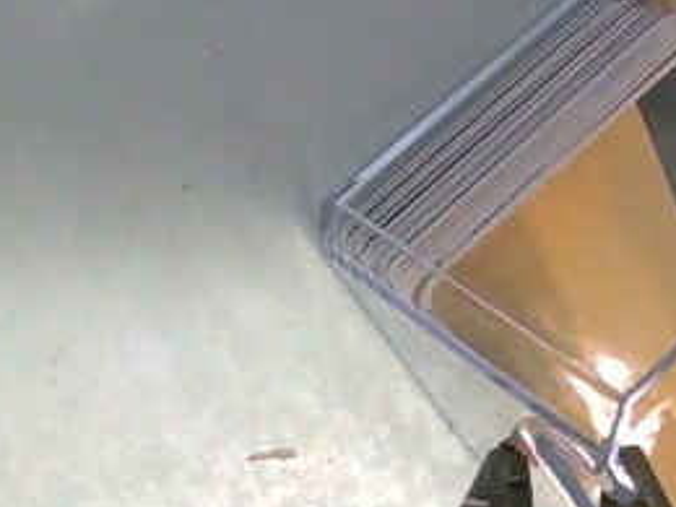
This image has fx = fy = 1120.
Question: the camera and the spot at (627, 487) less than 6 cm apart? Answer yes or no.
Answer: no

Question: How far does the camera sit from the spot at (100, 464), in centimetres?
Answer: 15.3

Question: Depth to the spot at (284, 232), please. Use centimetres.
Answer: 15.3

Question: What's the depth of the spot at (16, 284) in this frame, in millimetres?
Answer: 139

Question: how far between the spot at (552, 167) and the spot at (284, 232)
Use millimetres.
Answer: 38

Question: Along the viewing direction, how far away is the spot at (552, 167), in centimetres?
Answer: 13.6

